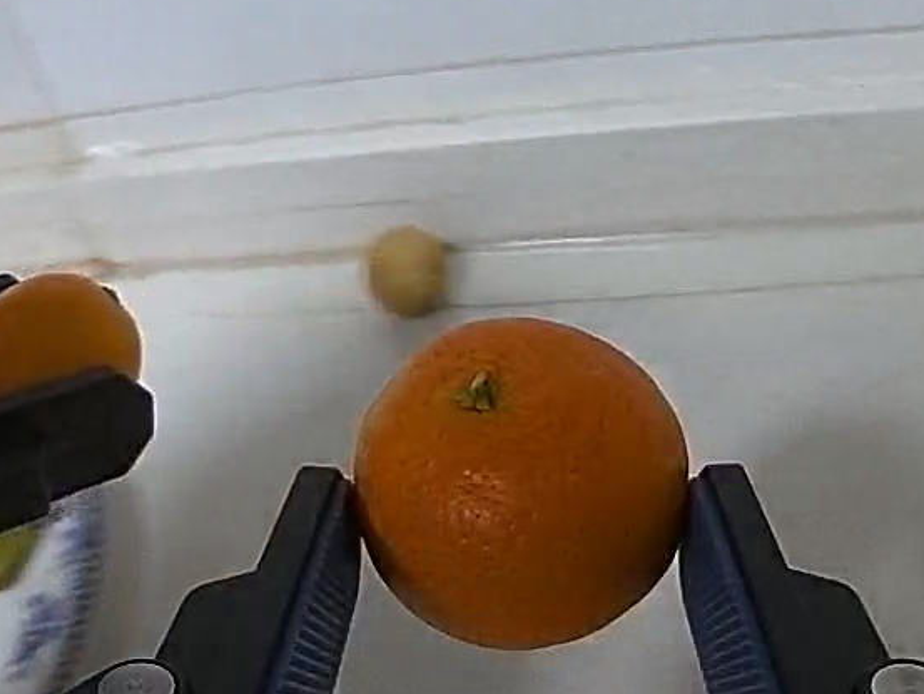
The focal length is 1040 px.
- A crop window is centered on the larger orange at (x=522, y=484). To re-center it on the small orange at (x=45, y=338), which way should it slide, right or left?
- left
- An arrow in the image starts at the larger orange at (x=522, y=484) and ends at the small orange at (x=45, y=338). Ignoring vertical movement, which way does it point, right or left?
- left
